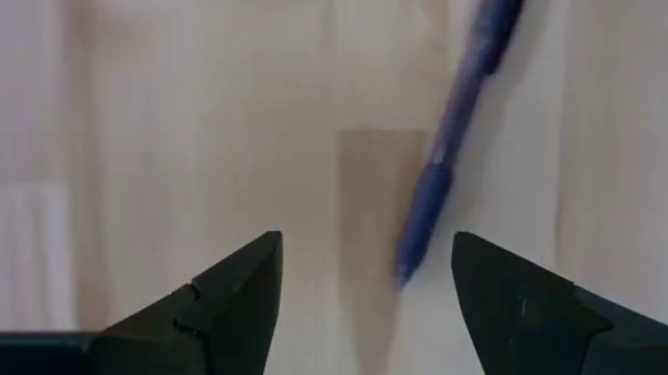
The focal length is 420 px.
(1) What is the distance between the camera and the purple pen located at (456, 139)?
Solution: Depth: 14.8 cm.
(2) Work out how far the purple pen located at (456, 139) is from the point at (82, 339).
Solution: The distance is about 13.4 cm.
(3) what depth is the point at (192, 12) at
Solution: Roughly 14.1 cm.
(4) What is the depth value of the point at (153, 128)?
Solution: 14.5 cm from the camera.
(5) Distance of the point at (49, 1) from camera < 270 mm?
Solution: Yes.
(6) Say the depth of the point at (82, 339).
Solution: Around 3.5 cm.
